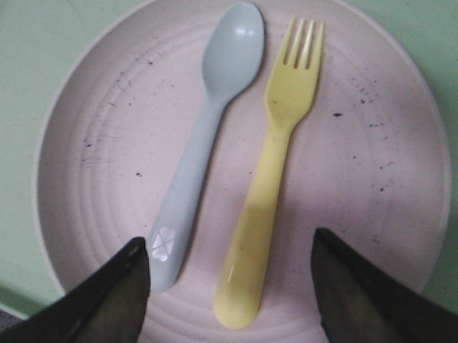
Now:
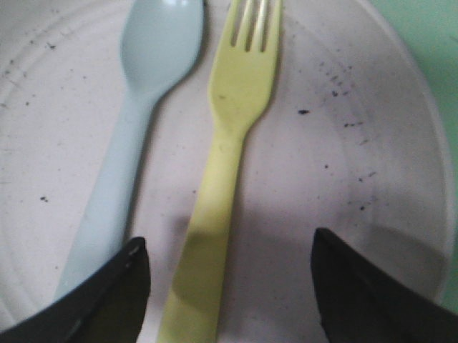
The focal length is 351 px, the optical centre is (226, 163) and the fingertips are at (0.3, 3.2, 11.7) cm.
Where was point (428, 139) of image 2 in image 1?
[432, 135]
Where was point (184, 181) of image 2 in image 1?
[243, 164]
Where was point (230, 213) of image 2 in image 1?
[278, 189]
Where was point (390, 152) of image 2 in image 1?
[404, 146]
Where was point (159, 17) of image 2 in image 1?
[231, 42]
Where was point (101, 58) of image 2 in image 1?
[185, 72]
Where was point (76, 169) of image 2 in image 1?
[163, 153]
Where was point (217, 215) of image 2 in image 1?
[268, 190]
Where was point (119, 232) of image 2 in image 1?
[194, 200]
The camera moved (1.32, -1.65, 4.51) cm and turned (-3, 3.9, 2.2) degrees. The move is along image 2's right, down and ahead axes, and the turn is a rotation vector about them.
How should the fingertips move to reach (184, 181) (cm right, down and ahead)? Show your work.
Match in image 1: (243, 164)
Lens distortion: small
Without the rotation = (243, 164) rotated by (3, -3.9, -2.2) degrees = (219, 145)
Shift in y = 145 - 181 = -36 px
Pixels from centre = 145 - 163 = -18 px
Depth = (focal length * move down - pixels from centre * move ahead) / shift = (351 * (-1.65) - (-18) * 4.51) / (-36) = (-579.15 - (-81.18)) / (-36) = -497.97 / (-36) = 13.8 cm
Right of the camera = (x - centre x) * depth / focal length = (184 - 226) * 13.8 / 351 = -1.7 cm
Down from the camera = (y - centre y) * depth / focal length = (181 - 163) * 13.8 / 351 = 0.7 cm
From the fingertips = (right, down, depth) - fingertips = (-1.7, 0.7, 13.8) - (0.3, 3.2, 11.7) = (-2.0, -2.5, 2.1) cm
Would the fingertips close on that exact spot? no
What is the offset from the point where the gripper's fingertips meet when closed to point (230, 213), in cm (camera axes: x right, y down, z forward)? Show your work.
Match in image 1: (278, 189)
Lens distortion: small
Without the rotation = (278, 189) rotated by (3, -3.9, -2.2) degrees = (254, 169)
Shift in y = 169 - 213 = -44 px
Pixels from centre = 169 - 163 = 6 px
Depth = (focal length * move down - pixels from centre * move ahead) / shift = (351 * (-1.65) - 6 * 4.51) / (-44) = (-579.15 - 27.06) / (-44) = -606.21 / (-44) = 13.8 cm
Right of the camera = (x - centre x) * depth / focal length = (230 - 226) * 13.8 / 351 = 0.2 cm
Down from the camera = (y - centre y) * depth / focal length = (213 - 163) * 13.8 / 351 = 2.0 cm
From the fingertips = (right, down, depth) - fingertips = (0.2, 2.0, 13.8) - (0.3, 3.2, 11.7) = (-0.1, -1.2, 2.1) cm
Would the fingertips close on that exact spot? no
